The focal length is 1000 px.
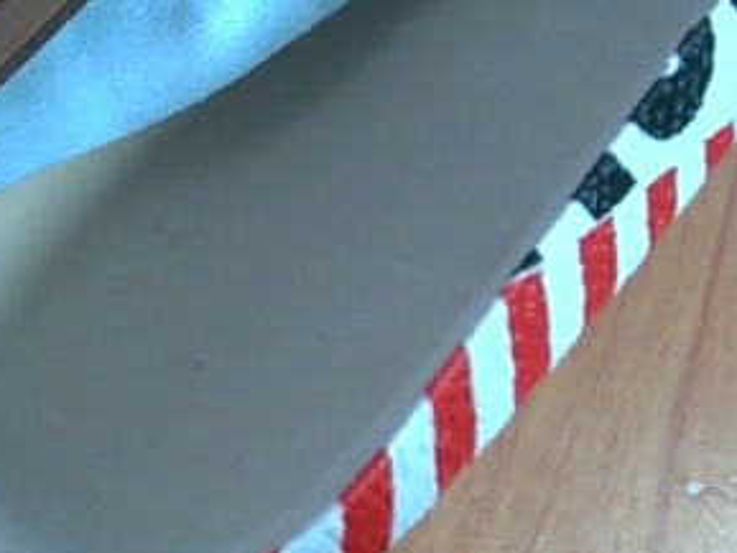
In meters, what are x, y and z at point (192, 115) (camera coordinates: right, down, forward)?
(-0.017, -0.015, 0.095)

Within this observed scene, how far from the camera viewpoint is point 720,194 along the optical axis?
0.13 metres

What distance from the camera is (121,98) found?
3.61 inches

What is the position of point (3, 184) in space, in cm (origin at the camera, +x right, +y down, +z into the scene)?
(-3.3, -0.8, 8.9)

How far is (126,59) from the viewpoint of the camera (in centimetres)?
9.2

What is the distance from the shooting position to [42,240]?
89 mm

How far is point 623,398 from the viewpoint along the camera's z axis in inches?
4.59

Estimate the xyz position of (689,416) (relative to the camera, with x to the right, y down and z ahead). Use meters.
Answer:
(0.037, 0.016, 0.118)

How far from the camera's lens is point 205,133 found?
92mm

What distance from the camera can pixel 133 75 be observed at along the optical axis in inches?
3.62

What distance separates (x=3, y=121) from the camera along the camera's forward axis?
0.287ft

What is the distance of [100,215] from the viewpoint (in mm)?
90
